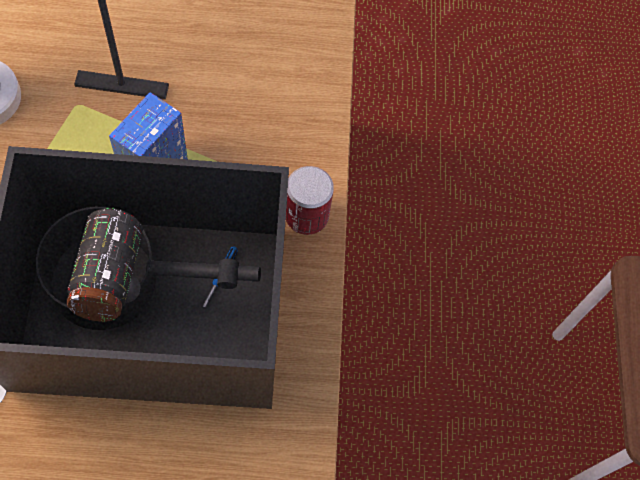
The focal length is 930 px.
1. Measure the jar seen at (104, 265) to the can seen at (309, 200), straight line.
34 cm
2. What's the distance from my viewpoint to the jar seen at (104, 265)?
126 cm
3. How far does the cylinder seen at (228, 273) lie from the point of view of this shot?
135 cm
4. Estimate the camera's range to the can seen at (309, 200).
143 cm
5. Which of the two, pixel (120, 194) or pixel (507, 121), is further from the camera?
pixel (507, 121)
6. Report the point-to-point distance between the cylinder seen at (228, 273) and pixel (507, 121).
147 cm
